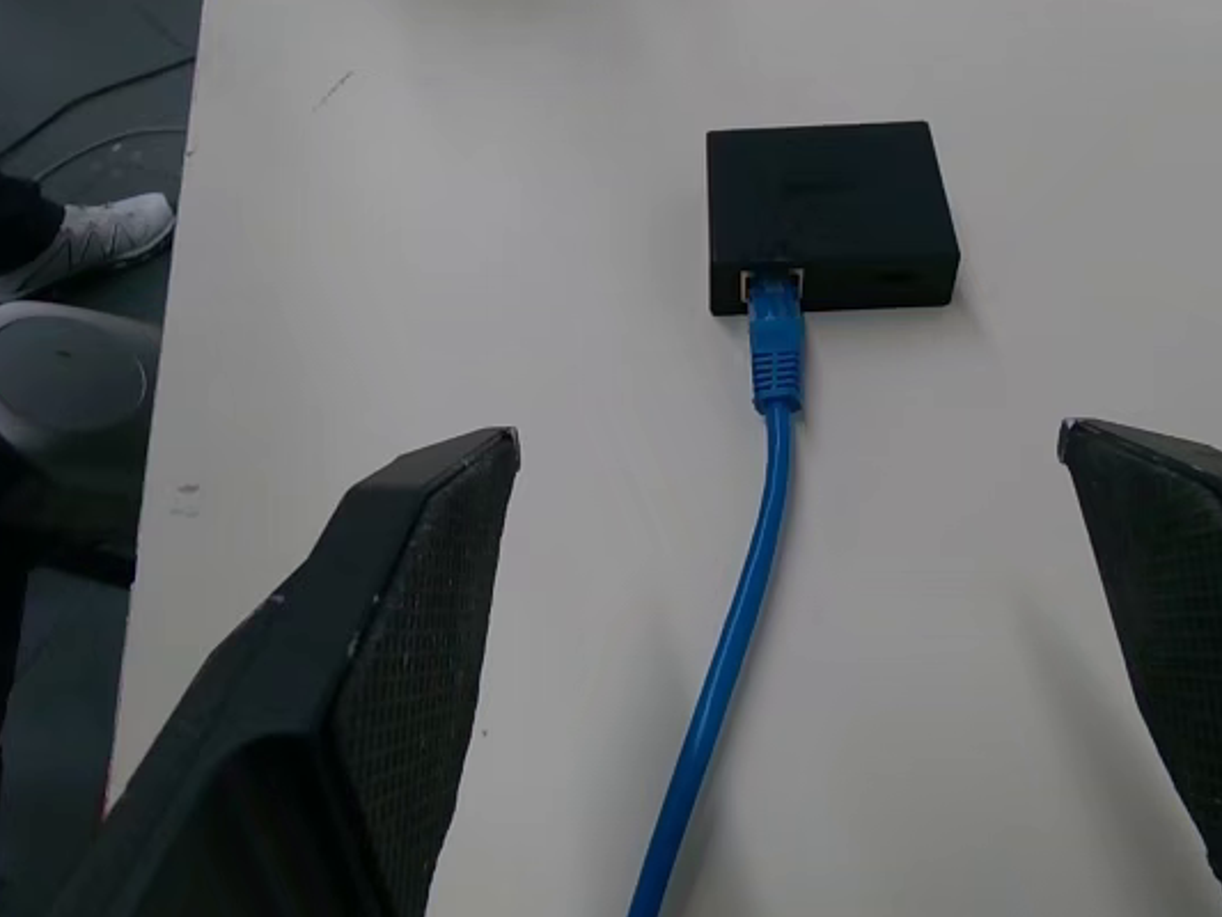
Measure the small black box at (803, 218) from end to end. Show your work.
Actual size ≈ 5.1 cm
Edge pixels: (710, 223), (948, 212)
Apparent size = √((948 - 710)² + (223 - 212)²) = 238 px
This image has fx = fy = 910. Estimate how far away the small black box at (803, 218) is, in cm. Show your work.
Depth = focal length × actual size / apparent size = 910 × 5.1 / 238 = 19.5 cm
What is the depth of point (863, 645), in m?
0.159
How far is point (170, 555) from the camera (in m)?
0.179
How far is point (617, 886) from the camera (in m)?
0.138
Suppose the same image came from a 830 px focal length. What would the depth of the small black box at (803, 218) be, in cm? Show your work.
Depth = focal length × actual size / apparent size = 830 × 5.1 / 238 = 17.8 cm
